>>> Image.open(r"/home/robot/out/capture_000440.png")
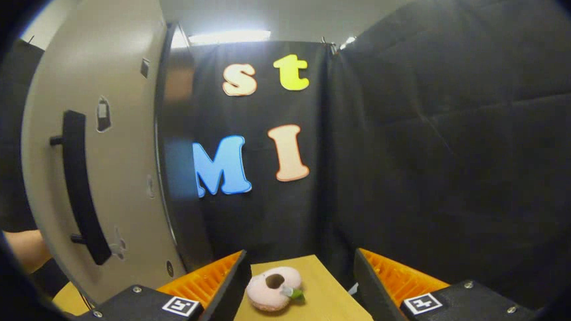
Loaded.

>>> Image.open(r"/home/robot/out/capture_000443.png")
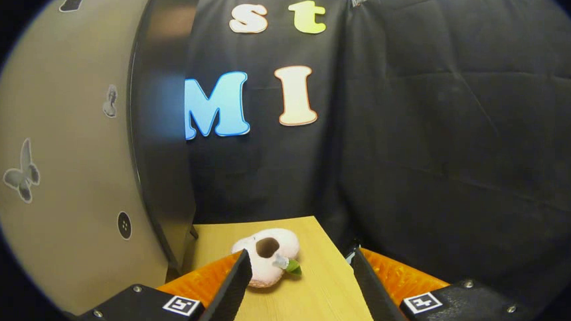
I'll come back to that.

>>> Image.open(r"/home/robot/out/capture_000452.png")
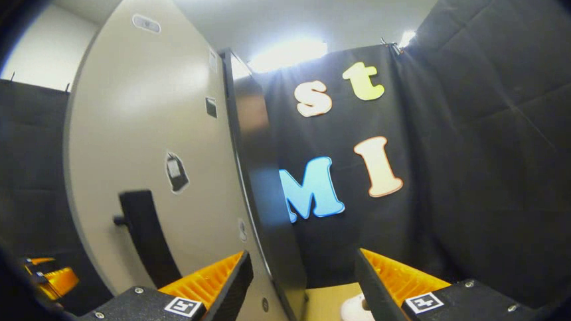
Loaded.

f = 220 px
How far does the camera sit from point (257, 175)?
The distance from the camera to point (257, 175) is 48.8 cm.
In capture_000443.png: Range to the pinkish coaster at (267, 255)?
Measured from the camera, the pinkish coaster at (267, 255) is 42.6 cm away.
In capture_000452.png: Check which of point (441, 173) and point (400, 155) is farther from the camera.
In terms of distance to the camera, between point (441, 173) and point (400, 155) the larger belongs to point (400, 155).
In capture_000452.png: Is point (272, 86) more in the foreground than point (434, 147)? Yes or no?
no
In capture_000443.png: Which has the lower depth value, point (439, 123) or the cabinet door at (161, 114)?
Comparing point (439, 123) and the cabinet door at (161, 114), the smaller distance from the camera belongs to the cabinet door at (161, 114).
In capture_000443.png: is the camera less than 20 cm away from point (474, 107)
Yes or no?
no
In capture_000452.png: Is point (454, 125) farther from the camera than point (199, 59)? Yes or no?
yes
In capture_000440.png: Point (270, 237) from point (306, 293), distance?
distance from point (270, 237) to point (306, 293) is roughly 42.4 cm
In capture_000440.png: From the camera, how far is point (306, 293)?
In camera coordinates, point (306, 293) has a depth of 54.4 cm.
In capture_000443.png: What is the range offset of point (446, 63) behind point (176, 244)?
Relative to point (176, 244), point (446, 63) is further back by 8.4 cm.
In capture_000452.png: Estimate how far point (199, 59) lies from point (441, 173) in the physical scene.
Measured point to point, point (441, 173) and point (199, 59) are 97.7 cm apart.
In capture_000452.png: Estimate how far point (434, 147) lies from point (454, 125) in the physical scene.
The distance from point (454, 125) to point (434, 147) is 17.2 cm.
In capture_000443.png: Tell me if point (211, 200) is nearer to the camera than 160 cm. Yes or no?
yes
